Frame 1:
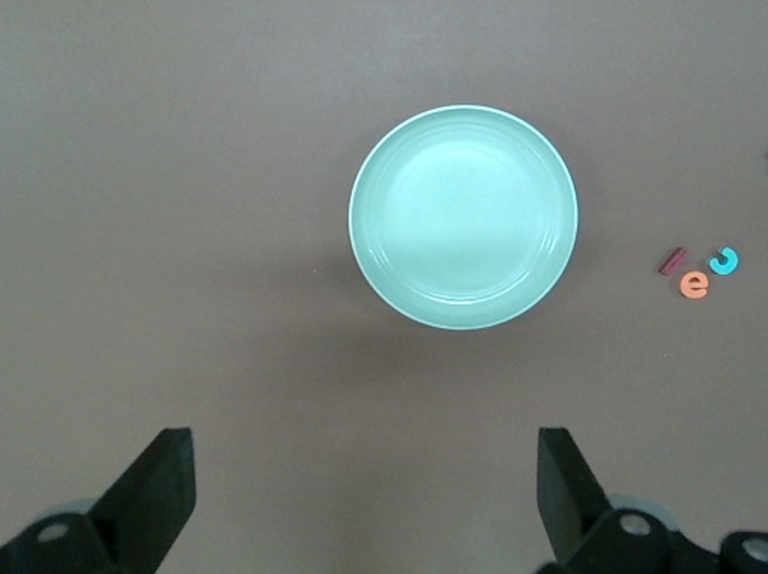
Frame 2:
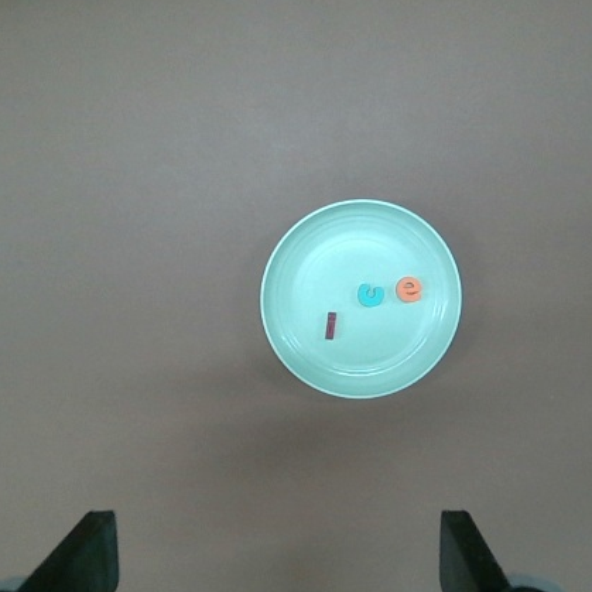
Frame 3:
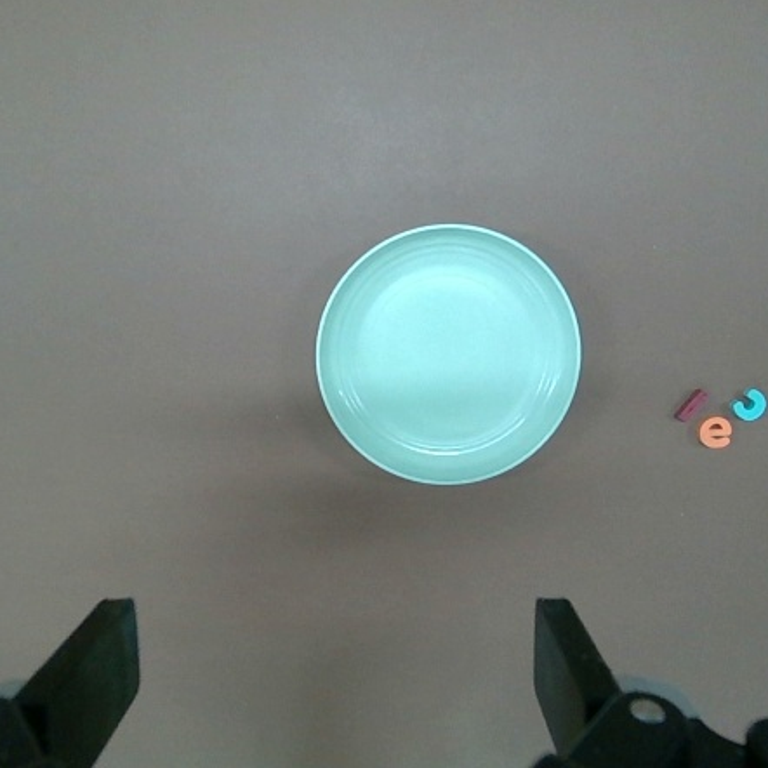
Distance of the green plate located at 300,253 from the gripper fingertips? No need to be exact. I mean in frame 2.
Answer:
16 inches
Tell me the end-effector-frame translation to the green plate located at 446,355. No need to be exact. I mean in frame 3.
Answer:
Right 2 inches; up 1 inch; forward 14 inches
